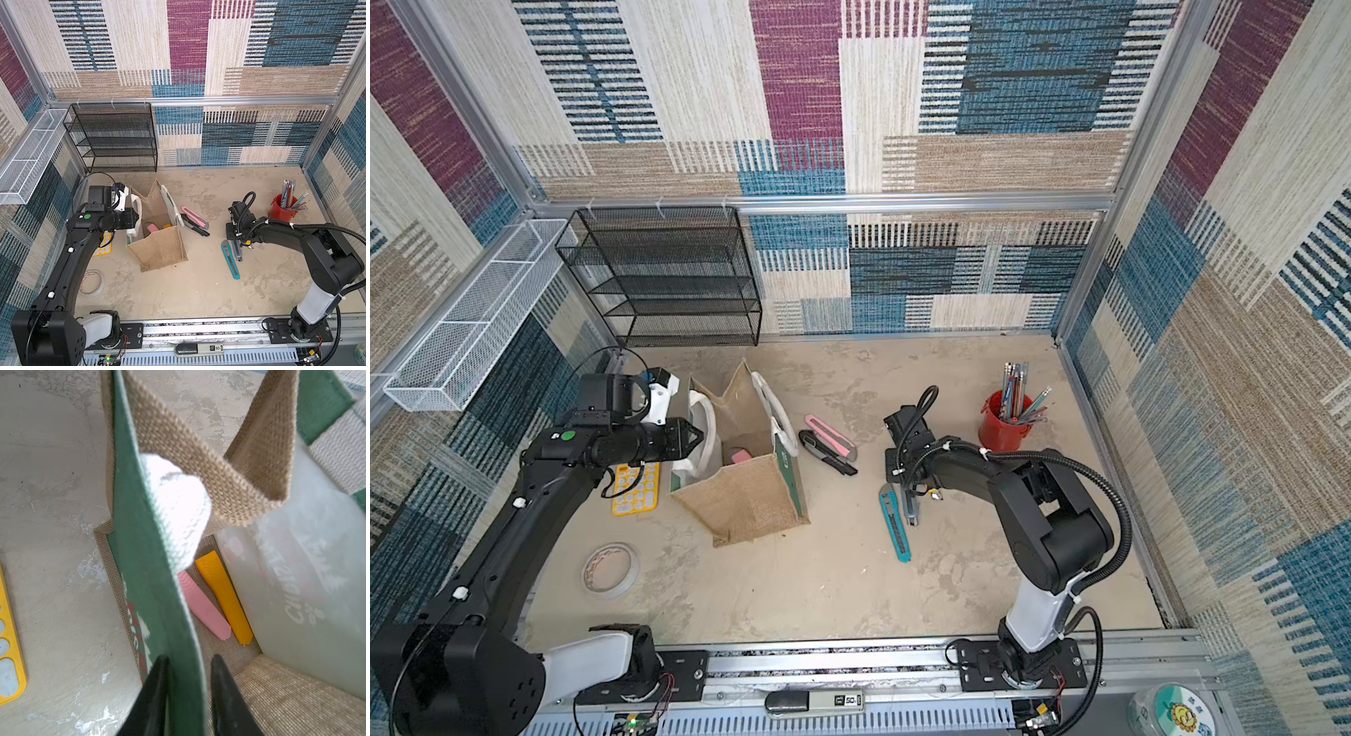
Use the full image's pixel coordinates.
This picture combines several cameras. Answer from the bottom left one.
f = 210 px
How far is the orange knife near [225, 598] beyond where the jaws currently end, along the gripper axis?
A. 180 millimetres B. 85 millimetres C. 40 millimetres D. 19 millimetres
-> A
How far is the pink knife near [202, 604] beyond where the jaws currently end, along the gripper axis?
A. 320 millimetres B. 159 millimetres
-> B
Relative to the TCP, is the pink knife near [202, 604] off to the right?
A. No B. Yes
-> B
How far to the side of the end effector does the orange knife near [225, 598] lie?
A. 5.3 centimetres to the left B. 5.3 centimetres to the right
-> B
